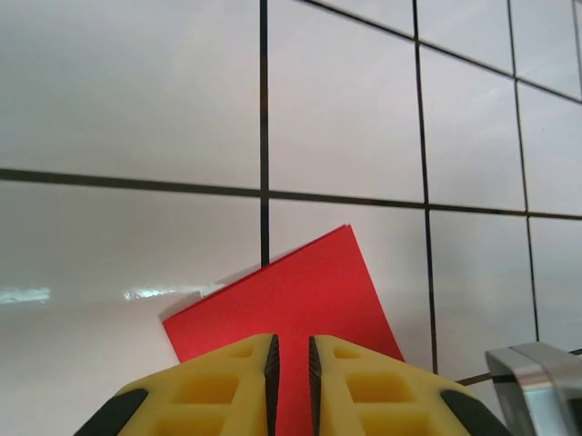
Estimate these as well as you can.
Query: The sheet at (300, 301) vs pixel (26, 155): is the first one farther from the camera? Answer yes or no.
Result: Yes.
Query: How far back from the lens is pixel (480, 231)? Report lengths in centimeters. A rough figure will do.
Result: The camera is 22 centimeters from pixel (480, 231).
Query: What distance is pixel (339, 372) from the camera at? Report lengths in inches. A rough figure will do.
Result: That's 3 inches.
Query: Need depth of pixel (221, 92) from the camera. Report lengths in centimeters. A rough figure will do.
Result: About 15 centimeters.
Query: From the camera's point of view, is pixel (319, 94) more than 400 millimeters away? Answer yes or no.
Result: No.
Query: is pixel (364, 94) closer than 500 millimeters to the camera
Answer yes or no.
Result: Yes.
